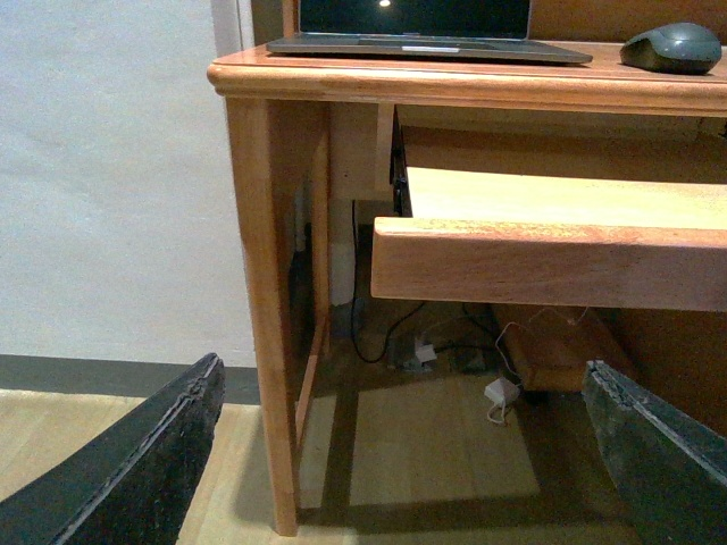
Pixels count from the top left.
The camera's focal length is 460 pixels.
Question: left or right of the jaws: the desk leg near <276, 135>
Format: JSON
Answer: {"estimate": "left"}

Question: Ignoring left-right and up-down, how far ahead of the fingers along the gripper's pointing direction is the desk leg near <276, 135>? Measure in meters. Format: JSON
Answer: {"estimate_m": 0.365}

